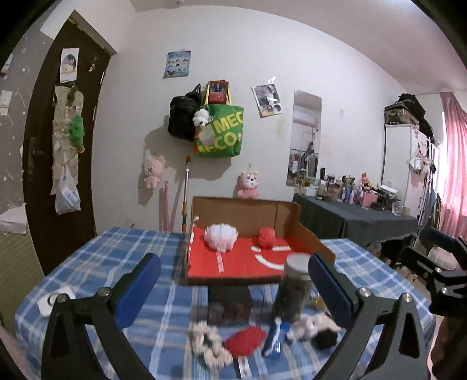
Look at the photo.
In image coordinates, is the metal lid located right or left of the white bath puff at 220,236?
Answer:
right
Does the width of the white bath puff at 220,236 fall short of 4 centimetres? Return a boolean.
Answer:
false
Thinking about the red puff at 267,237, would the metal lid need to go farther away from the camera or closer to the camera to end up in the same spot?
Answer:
farther
